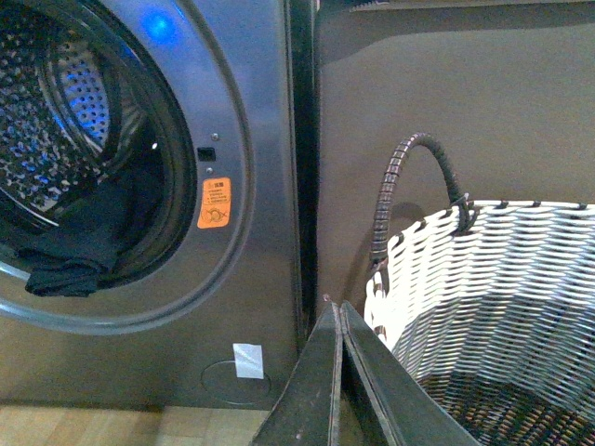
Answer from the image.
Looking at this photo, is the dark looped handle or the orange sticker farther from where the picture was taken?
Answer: The orange sticker.
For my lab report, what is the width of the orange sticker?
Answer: About 0.032 m.
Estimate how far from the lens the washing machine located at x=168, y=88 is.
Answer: About 0.355 m.
